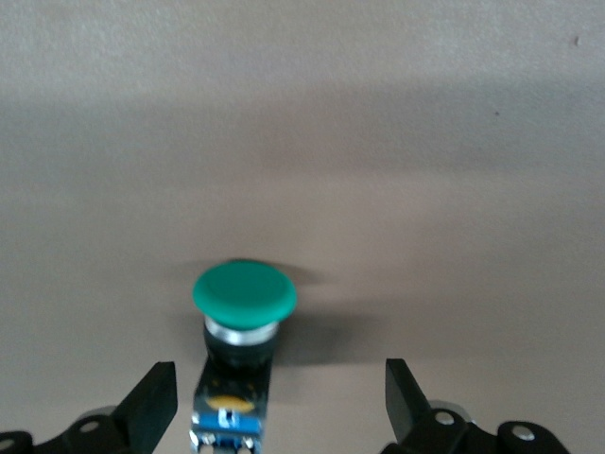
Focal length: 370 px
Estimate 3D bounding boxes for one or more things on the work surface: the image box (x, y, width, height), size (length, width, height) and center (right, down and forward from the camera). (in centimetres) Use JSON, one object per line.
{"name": "green push button switch", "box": [193, 260, 104, 70], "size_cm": [3.6, 1.2, 3.2], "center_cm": [-2.1, 2.4, 14.1]}

